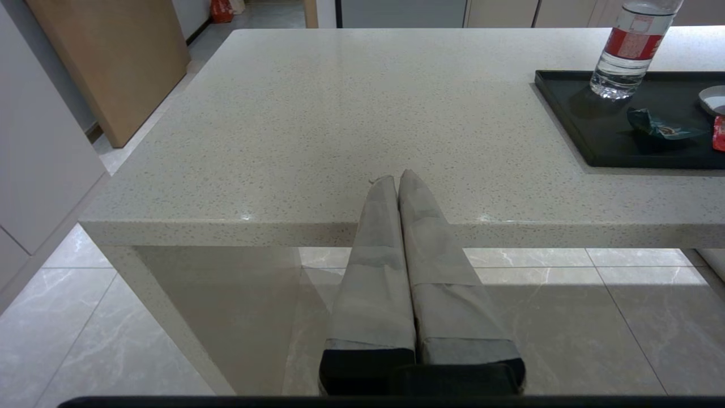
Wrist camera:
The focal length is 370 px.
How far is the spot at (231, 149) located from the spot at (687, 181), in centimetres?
Approx. 54.3 cm.
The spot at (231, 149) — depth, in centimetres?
Approx. 46.9 cm.
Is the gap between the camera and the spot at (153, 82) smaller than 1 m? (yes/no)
No.
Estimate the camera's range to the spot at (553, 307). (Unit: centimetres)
Approx. 125.9 cm.
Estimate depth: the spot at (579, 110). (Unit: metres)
Approx. 0.533 m.
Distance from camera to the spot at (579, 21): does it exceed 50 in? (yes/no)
Yes.
